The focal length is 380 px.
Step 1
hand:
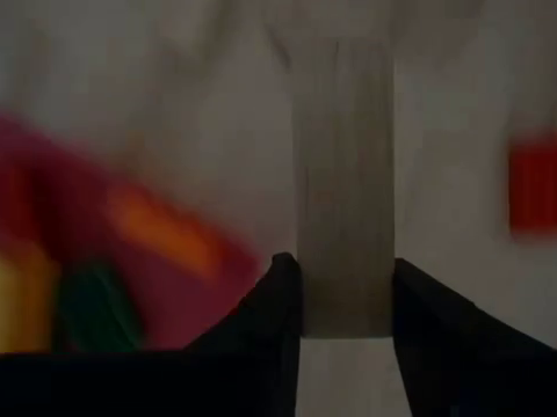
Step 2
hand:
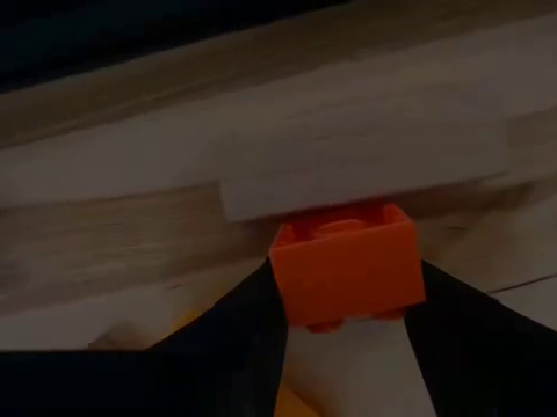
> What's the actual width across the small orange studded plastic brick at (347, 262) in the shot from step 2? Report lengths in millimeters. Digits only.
32
